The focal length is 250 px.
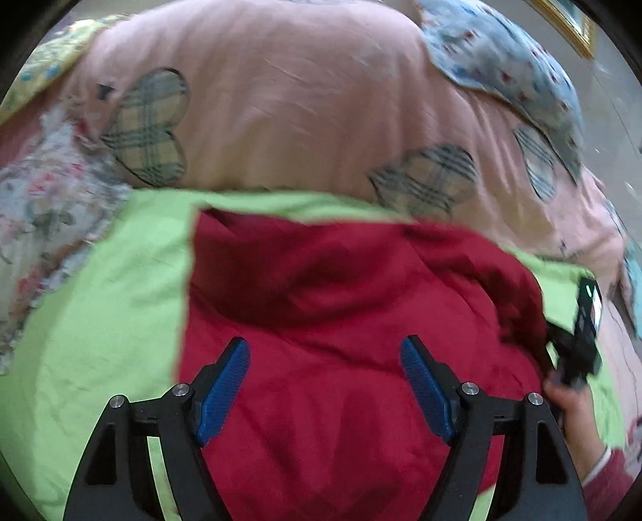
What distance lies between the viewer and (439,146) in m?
0.31

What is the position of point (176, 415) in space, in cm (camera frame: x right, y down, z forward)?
(-4.5, 4.7, 5.9)

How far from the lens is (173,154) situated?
11.95 inches

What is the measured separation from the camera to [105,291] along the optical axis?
20.6 centimetres

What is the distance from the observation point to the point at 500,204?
12.82 inches

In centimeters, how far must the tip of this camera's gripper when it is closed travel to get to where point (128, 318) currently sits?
20.5

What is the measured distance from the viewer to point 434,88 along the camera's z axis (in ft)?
0.88

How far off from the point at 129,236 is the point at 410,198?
1.343 feet

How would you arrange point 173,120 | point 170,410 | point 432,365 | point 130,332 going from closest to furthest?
point 170,410 < point 432,365 < point 130,332 < point 173,120

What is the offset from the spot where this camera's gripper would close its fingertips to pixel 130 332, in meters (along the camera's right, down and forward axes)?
(-0.187, 0.031, 0.057)

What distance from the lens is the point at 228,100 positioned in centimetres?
26.5

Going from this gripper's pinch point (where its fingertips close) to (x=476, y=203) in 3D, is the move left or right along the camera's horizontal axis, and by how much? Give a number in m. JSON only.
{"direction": "right", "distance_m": 0.249}

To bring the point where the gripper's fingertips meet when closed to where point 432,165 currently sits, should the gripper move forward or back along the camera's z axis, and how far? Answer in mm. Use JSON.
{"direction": "forward", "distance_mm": 201}

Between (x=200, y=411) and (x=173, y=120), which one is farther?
(x=173, y=120)

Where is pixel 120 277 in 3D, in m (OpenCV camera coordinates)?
(-0.228, 0.013, 0.219)

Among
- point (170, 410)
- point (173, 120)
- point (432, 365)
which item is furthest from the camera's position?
point (173, 120)

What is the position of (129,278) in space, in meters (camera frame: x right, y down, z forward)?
(-0.214, 0.014, 0.220)

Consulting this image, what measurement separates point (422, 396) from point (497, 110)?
41.6 centimetres

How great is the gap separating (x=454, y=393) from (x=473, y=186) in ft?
1.19

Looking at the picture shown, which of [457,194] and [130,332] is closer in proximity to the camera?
[130,332]

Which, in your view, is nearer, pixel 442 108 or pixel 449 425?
pixel 449 425

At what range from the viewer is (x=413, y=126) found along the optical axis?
30.9 centimetres

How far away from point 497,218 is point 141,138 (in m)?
0.59

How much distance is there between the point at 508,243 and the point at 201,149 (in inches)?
20.53

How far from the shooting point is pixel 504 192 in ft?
1.03

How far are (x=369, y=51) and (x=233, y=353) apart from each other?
370mm

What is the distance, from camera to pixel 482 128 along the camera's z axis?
27.8 centimetres
